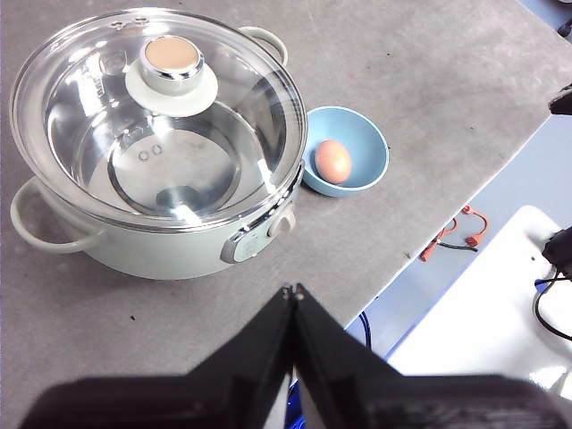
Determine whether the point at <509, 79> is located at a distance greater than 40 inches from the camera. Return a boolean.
False
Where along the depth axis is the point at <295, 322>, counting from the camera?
Roughly 4.3 inches.
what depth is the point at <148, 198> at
It's about 16.1 inches away.
